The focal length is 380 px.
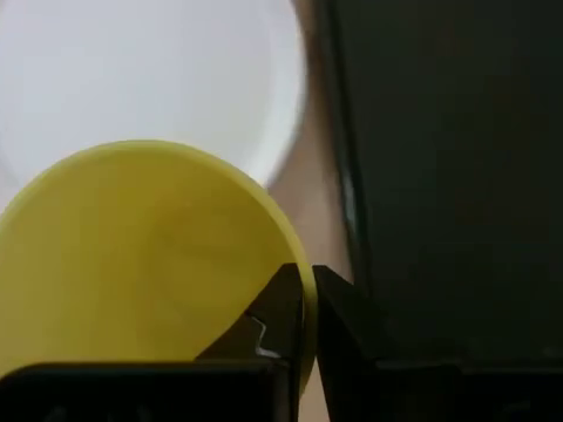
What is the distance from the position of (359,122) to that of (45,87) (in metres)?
0.24

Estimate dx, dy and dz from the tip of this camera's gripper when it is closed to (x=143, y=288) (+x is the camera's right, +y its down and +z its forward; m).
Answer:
(-0.058, 0.008, 0.028)

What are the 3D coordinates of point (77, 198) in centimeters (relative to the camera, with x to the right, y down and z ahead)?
(-6.0, -0.4, 11.0)

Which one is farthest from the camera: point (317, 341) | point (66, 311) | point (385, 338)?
point (66, 311)

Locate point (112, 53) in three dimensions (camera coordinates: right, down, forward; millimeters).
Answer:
(-129, -120, 284)

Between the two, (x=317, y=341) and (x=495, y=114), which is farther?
(x=495, y=114)

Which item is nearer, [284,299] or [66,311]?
[284,299]

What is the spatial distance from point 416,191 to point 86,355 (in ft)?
0.83

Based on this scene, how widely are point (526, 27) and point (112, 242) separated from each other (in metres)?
0.34

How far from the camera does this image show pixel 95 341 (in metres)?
0.12

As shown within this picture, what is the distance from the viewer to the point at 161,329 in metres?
0.14

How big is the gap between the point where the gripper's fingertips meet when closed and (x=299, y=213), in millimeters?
184

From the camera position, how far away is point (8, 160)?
27.7 cm

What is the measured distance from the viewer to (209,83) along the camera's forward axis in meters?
0.29

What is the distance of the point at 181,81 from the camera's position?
0.29 meters

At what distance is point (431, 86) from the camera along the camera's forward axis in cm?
29.9

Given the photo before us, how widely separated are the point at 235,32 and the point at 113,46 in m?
0.09

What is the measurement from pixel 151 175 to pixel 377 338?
0.271ft

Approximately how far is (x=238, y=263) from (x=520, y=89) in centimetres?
28.7

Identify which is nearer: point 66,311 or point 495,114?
point 66,311

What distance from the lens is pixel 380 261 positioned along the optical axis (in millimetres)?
294

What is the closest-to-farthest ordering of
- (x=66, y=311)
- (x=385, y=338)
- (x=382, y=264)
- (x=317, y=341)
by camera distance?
(x=385, y=338) → (x=317, y=341) → (x=66, y=311) → (x=382, y=264)

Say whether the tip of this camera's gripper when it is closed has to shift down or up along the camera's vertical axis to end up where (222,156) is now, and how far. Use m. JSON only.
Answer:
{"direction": "up", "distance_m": 0.062}

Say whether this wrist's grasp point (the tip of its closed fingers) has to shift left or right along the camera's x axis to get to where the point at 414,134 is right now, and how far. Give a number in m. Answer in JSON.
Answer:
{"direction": "right", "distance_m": 0.096}

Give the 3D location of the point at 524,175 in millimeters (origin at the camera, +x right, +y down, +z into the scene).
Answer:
(193, -28, 306)

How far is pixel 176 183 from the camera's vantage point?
0.398 ft

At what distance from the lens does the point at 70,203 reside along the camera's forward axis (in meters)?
0.11
